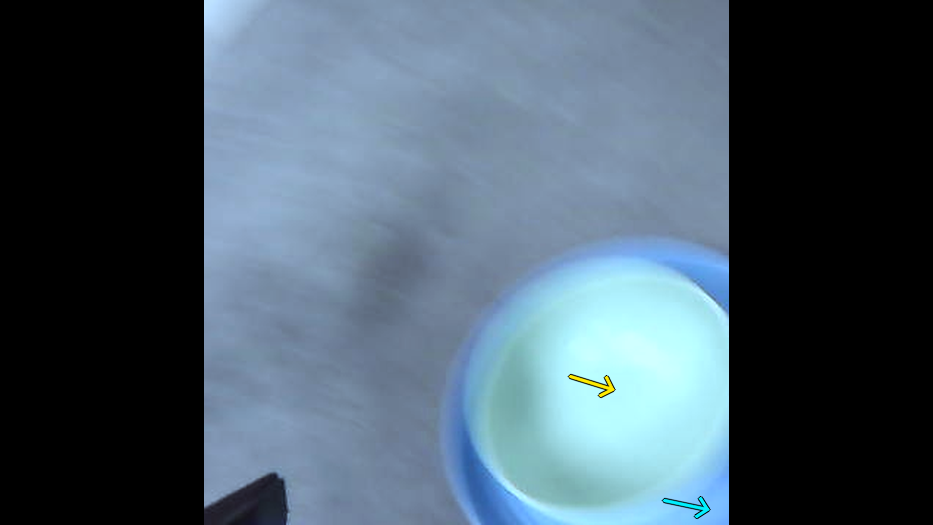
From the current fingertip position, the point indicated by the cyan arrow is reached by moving 91 mm right, 132 mm down and 177 mm forward.
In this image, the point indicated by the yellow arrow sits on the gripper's right.
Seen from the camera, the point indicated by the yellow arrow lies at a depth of 383 mm.
